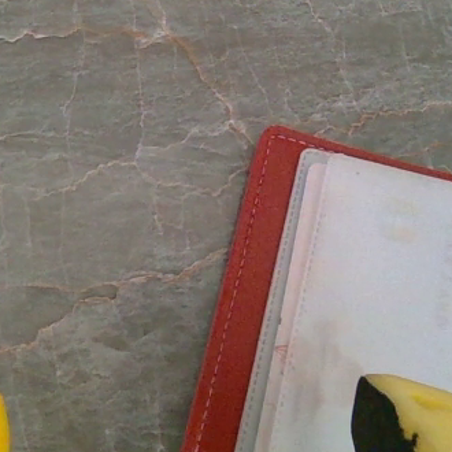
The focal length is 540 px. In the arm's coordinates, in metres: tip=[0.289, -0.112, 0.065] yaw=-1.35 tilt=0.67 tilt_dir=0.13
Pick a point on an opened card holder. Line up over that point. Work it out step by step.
Opened card holder: pixel (223, 341)
Where the gripper would land: (168, 375)
Offset right in the image ≈ 0.014 m
Offset up in the image ≈ 0.009 m
Image right, in the arm's axes = (cos(yaw), sin(yaw)) = (cos(-1.35), sin(-1.35)) = (0.219, -0.976)
Image up, in the arm's axes = (-sin(yaw), cos(yaw)) = (0.976, 0.219)
Move = offset right * image right + offset up * image up = 0.014 * (0.219, -0.976) + 0.009 * (0.976, 0.219) = (0.012, -0.012) m
Goal = tip + move = (0.289, -0.112) + (0.012, -0.012) = (0.301, -0.124) m
Length of the move = sqrt(0.012^2 + (-0.012)^2) = 0.017 m
Lined up before moving (within 0.02 m)? 0.017 < 0.02, so yes
